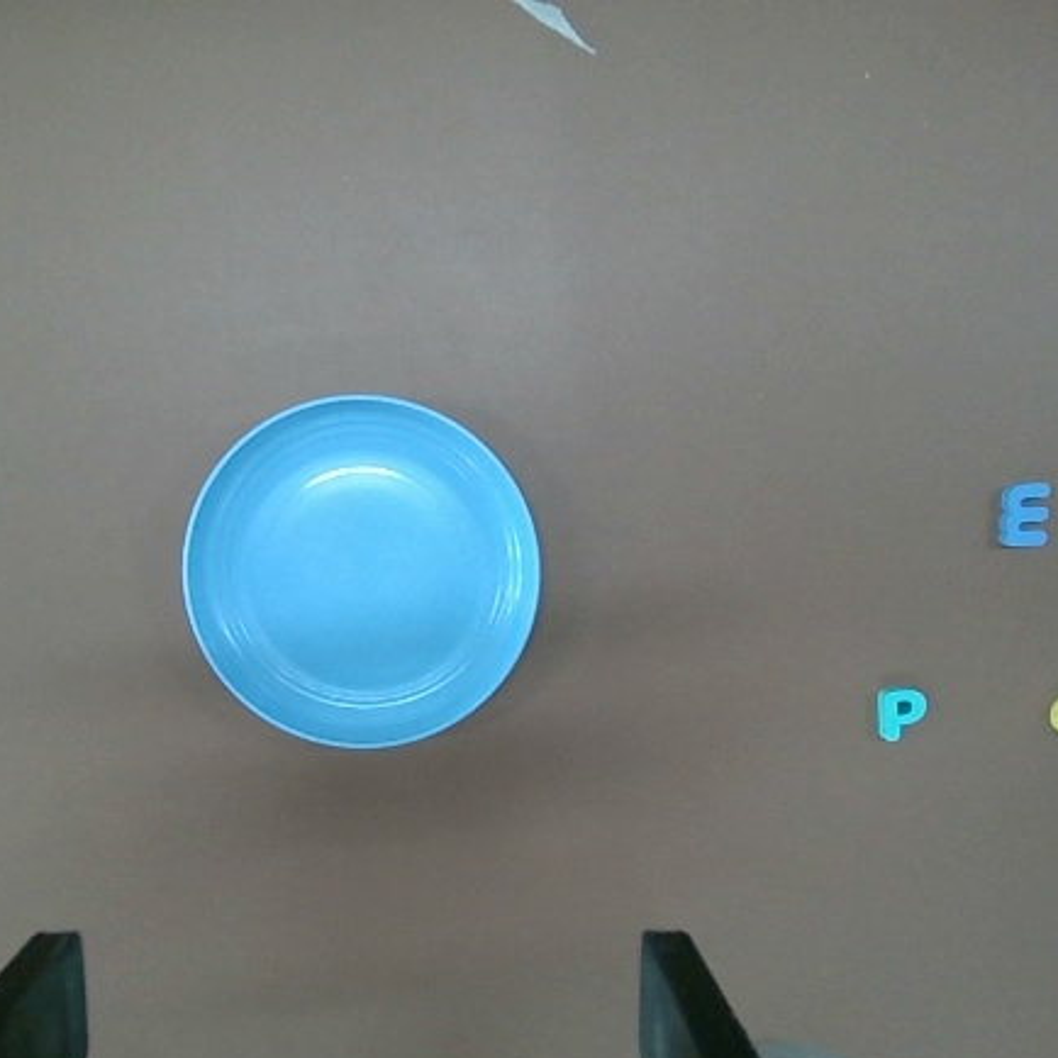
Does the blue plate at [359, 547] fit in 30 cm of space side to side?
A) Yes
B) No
A) Yes
